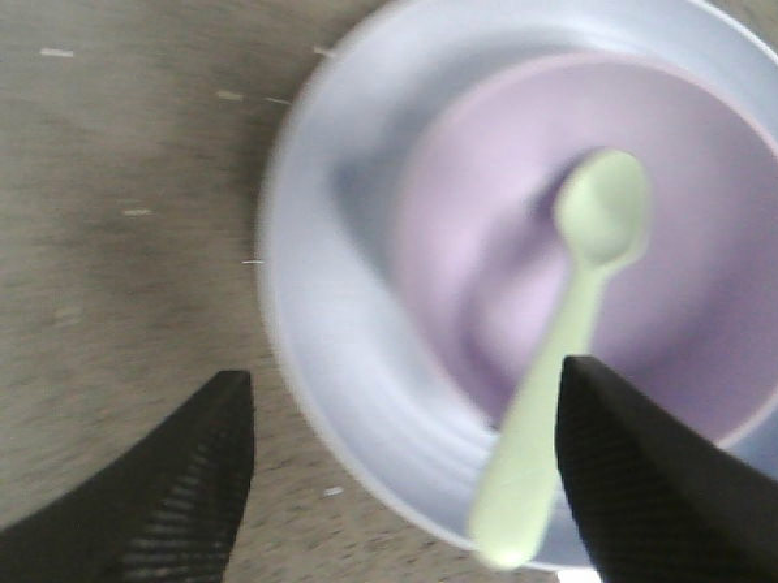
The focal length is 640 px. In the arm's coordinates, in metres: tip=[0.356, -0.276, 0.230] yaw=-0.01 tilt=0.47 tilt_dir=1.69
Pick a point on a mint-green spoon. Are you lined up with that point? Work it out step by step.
Mint-green spoon: pixel (601, 208)
Spot straight below the gripper: (419, 348)
Offset right in the picture ≈ 0.070 m
Offset up in the picture ≈ 0.056 m
Picture right, in the arm's axes = (cos(yaw), sin(yaw)) = (cos(-0.01), sin(-0.01)) = (1.000, -0.010)
Picture up, in the arm's axes = (-sin(yaw), cos(yaw)) = (0.010, 1.000)
Move = offset right × picture right + offset up × picture up = 0.070 × (1.000, -0.010) + 0.056 × (0.010, 1.000) = (0.071, 0.055) m
Goal = tip + move = (0.356, -0.276) + (0.071, 0.055) = (0.427, -0.221) m
Distance to move = √(0.071² + 0.055²) = 0.090 m
Lined up (within 0.02 m)? 0.090 ≥ 0.02, so no
